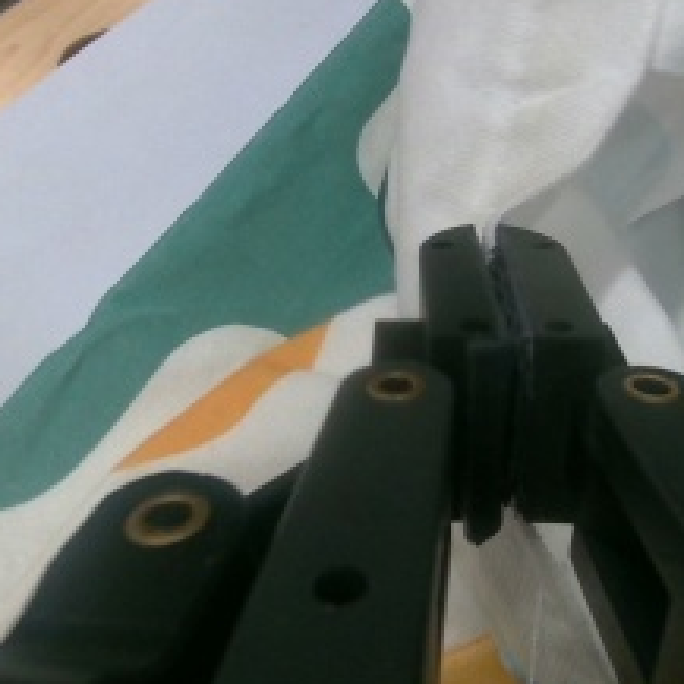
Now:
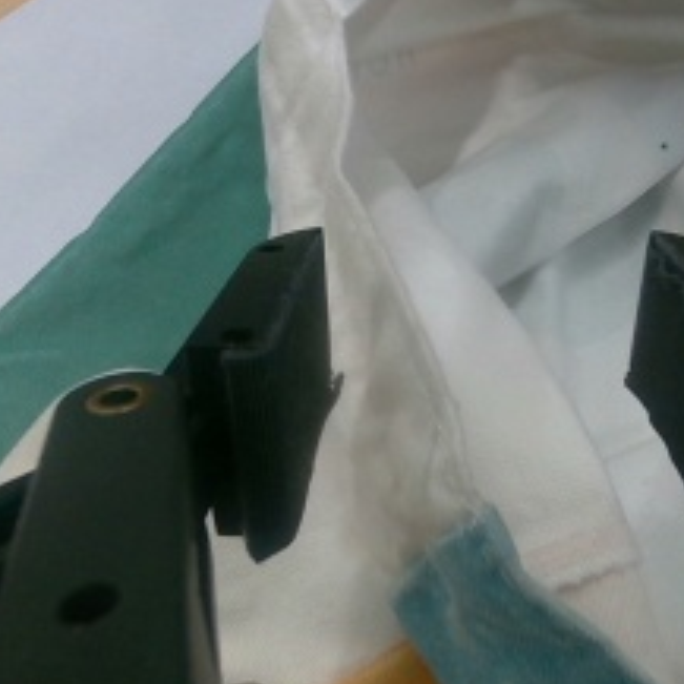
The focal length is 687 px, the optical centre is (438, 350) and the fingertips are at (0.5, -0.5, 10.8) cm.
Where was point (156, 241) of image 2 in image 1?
[257, 208]
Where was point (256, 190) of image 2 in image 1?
[348, 162]
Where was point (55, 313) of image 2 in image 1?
[170, 273]
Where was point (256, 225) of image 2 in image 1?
[349, 194]
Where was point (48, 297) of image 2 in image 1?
[165, 259]
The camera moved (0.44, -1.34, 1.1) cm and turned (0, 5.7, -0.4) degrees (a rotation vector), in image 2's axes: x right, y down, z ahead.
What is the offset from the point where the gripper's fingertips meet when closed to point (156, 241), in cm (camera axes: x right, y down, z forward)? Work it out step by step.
Match in image 1: (257, 208)
Lens distortion: small
Without the rotation = (257, 208) rotated by (0, -5.7, 0.4) degrees = (183, 202)
Disparity in y = 202 - 241 = -39 px
Pixels from centre = 202 - 350 = -148 px
Depth = (focal length × move down - pixels from centre × move ahead) / disparity = (687 × (-1.34) - (-148) × 1.1) / (-39) = (-920.58 - (-162.8)) / (-39) = -757.78 / (-39) = 19.4 cm
Right of the camera = (x - centre x) × depth / focal length = (156 - 438) × 19.4 / 687 = -8.0 cm
Down from the camera = (y - centre y) × depth / focal length = (241 - 350) × 19.4 / 687 = -3.1 cm
From the fingertips = (right, down, depth) - fingertips = (-8.0, -3.1, 19.4) - (0.5, -0.5, 10.8) = (-8.5, -2.6, 8.6) cm
Between the fingers? no
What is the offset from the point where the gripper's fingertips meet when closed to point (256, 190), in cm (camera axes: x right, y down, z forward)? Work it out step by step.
Match in image 1: (348, 162)
Lens distortion: small
Without the rotation = (348, 162) rotated by (0, -5.7, 0.4) degrees = (279, 158)
Disparity in y = 158 - 190 = -32 px
Pixels from centre = 158 - 350 = -192 px
Depth = (focal length × move down - pixels from centre × move ahead) / disparity = (687 × (-1.34) - (-192) × 1.1) / (-32) = (-920.58 - (-211.2)) / (-32) = -709.38 / (-32) = 22.2 cm
Right of the camera = (x - centre x) × depth / focal length = (256 - 438) × 22.2 / 687 = -5.9 cm
Down from the camera = (y - centre y) × depth / focal length = (190 - 350) × 22.2 / 687 = -5.2 cm
From the fingertips = (right, down, depth) - fingertips = (-5.9, -5.2, 22.2) - (0.5, -0.5, 10.8) = (-6.4, -4.7, 11.4) cm
Between the fingers? no
